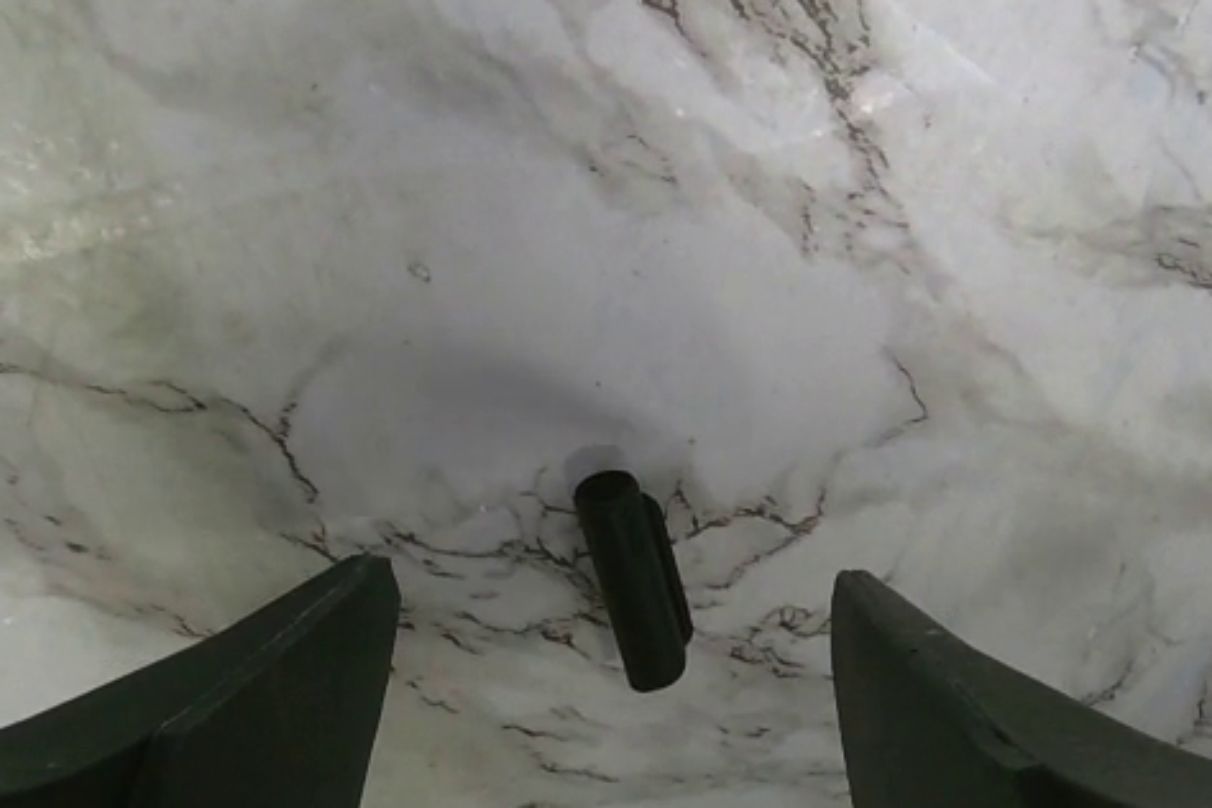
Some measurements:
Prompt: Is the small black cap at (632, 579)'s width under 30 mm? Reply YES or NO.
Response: YES.

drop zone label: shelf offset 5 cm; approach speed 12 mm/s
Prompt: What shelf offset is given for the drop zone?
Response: 5 cm

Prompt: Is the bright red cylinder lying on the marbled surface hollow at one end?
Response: The cylinder on the marbled surface is not red but black or very dark, and its far end looks open.

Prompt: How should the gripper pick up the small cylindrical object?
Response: Close the jaws gently on its two long sides, keeping them lined up with its slight tilt.

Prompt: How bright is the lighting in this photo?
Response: Rather dim, with some glare at the left

